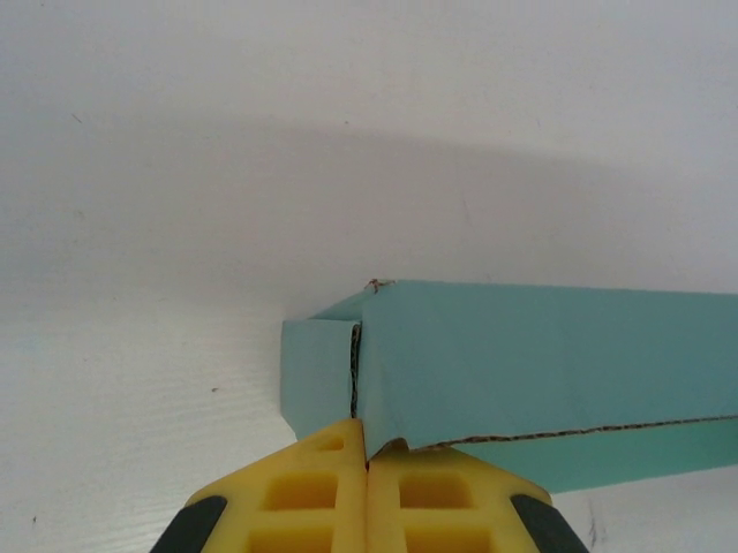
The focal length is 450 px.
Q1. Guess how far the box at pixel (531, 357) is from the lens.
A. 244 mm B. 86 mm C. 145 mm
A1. B

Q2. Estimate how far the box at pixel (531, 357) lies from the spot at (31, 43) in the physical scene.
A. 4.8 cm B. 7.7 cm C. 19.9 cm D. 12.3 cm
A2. C

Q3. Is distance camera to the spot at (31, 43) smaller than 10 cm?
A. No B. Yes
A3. A

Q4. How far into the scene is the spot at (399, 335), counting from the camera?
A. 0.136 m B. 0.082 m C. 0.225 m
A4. B

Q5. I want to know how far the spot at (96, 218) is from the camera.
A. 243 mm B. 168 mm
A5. B

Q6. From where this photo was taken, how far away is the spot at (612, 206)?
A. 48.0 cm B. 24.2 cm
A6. B

